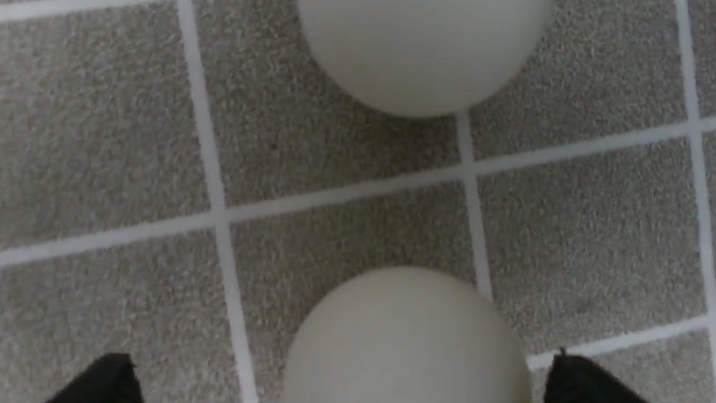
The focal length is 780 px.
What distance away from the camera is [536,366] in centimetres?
15.7

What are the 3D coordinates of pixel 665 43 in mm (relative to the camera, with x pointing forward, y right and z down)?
(161, 61, -31)

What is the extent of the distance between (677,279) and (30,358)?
0.414ft

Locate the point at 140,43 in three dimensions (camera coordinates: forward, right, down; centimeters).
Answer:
(13.4, -3.7, -2.7)

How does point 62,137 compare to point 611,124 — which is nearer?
point 62,137

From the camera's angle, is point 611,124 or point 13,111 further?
point 611,124

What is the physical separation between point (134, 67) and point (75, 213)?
27mm

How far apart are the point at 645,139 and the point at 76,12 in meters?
0.111

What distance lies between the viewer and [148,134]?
13.5 centimetres

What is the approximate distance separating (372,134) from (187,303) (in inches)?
1.79

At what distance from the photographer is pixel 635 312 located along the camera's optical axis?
6.39 inches

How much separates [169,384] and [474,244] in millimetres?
63

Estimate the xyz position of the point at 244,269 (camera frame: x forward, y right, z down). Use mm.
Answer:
(141, -21, 12)

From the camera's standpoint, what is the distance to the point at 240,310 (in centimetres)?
14.1

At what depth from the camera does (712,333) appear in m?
0.168

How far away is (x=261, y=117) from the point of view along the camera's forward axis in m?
0.140

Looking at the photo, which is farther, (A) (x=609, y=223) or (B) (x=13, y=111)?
(A) (x=609, y=223)

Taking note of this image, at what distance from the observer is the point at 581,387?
103 millimetres

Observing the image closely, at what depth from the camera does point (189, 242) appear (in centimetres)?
13.8

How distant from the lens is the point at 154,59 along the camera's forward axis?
0.135m
